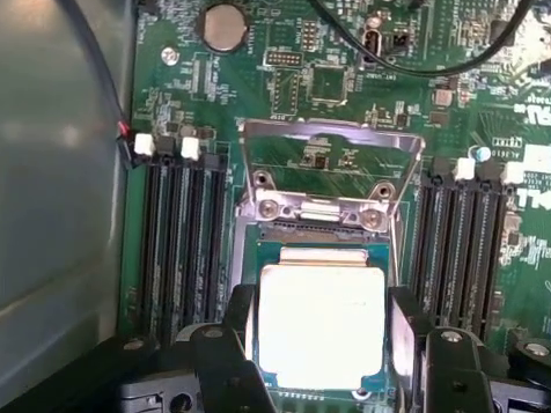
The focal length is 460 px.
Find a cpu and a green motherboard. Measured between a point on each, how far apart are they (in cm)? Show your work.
Cpu: pixel (320, 325), depth ≈ 14.1 cm
Green motherboard: pixel (310, 83), depth ≈ 20.7 cm
Gap in the image plane ≈ 8.8 cm
Depth gap = 20.7 - 14.1 = 6.6 cm
Distance = √(gap in the image plane² + depth gap²) = √(8.8² + 6.6²) = 11.0 cm
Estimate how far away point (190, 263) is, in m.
0.214
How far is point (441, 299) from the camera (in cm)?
20.7
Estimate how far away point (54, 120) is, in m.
0.157
